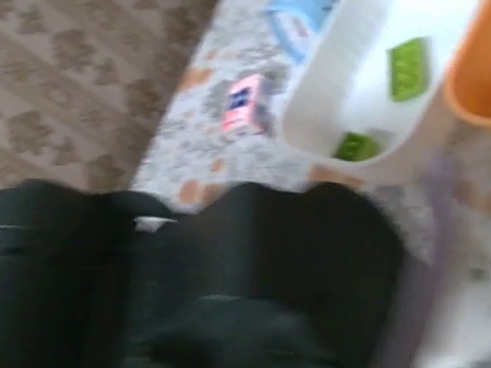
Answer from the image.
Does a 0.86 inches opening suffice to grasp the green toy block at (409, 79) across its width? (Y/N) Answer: N.
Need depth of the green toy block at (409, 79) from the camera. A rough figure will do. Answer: Approximately 21 inches.
